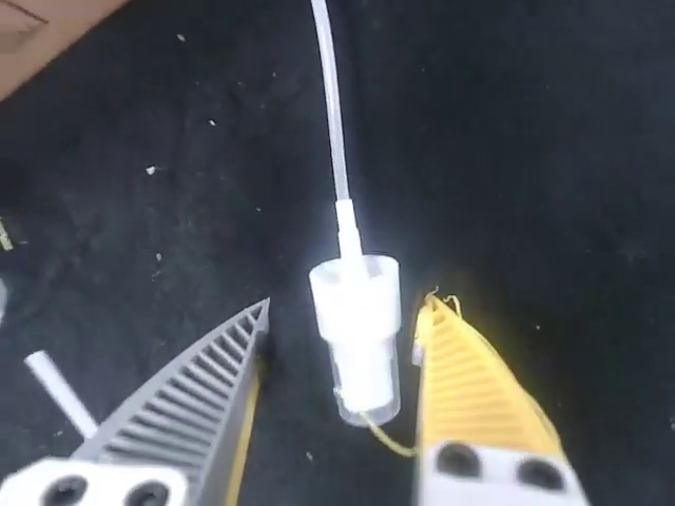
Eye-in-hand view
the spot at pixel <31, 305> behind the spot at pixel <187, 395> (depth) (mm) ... 48
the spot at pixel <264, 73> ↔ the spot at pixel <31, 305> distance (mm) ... 98
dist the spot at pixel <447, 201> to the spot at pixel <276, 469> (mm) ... 97
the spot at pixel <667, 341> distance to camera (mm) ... 143
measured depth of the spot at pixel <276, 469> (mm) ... 150
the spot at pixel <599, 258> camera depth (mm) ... 140
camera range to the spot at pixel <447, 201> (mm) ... 138
